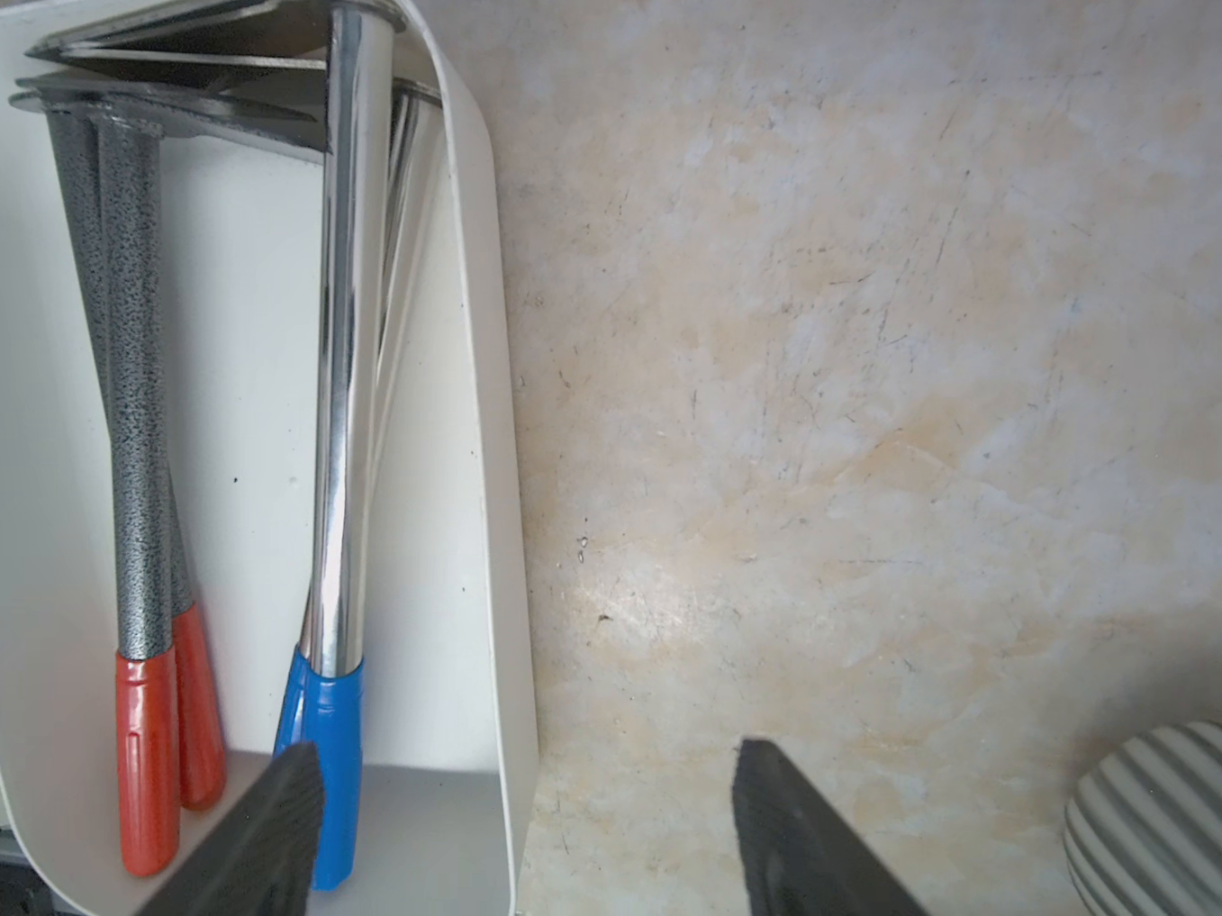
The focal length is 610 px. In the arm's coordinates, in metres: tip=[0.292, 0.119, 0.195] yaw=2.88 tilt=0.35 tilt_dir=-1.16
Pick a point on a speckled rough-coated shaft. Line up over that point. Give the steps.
Speckled rough-coated shaft: at (126, 137)
Spot straight below the gripper: (629, 442)
Offset right in the picture: about -0.204 m
Offset up in the picture: about 0.118 m
Picture right, in the arm's axes = (cos(yaw), sin(yaw)) = (cos(2.88), sin(2.88)) = (-0.966, 0.259)
Picture up, in the arm's axes = (-sin(yaw), cos(yaw)) = (-0.259, -0.966)
Move = offset right * picture right + offset up * picture up = -0.204 * (-0.966, 0.259) + 0.118 * (-0.259, -0.966) = (0.167, -0.167) m
Target = tip + move = (0.292, 0.119) + (0.167, -0.167) = (0.459, -0.048) m
Distance to move = sqrt(0.167^2 + (-0.167)^2) = 0.236 m
Lined up already (within 0.02 m)? 0.236 >= 0.02, so no
